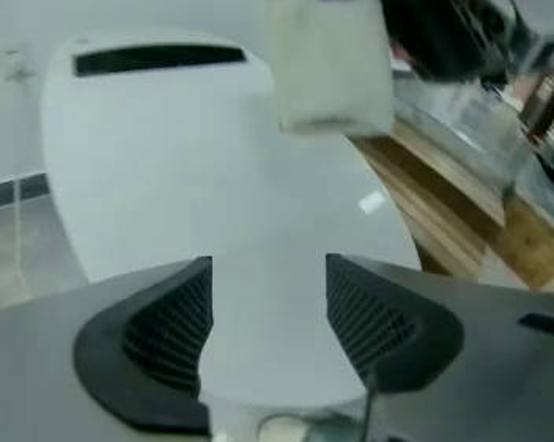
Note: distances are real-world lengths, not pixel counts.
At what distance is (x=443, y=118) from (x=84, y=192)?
1.586 m

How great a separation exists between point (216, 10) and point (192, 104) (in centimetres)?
47.6

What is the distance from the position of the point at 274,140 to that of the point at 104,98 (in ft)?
0.745

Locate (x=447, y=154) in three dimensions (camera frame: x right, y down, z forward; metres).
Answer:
(0.868, -0.280, 1.030)

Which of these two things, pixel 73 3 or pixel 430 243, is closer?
pixel 73 3

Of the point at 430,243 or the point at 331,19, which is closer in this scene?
the point at 331,19

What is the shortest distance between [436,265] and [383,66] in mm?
798

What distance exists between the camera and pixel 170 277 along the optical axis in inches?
3.14

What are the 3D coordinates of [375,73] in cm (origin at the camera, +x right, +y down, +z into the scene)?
(6.9, -9.5, 13.2)

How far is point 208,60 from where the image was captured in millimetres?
322

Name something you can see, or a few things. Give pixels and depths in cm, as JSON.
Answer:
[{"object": "cloth", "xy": [331, 62], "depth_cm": 13.2}, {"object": "lid", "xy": [184, 154], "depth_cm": 23.7}]

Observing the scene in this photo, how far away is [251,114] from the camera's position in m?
0.305

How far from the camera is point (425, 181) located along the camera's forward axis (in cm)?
95.3

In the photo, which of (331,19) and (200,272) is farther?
(331,19)

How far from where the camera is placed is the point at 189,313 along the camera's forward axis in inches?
3.43

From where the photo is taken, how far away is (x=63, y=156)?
17.7cm

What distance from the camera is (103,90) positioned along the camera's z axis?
0.223m

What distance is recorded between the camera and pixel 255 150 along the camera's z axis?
281 millimetres
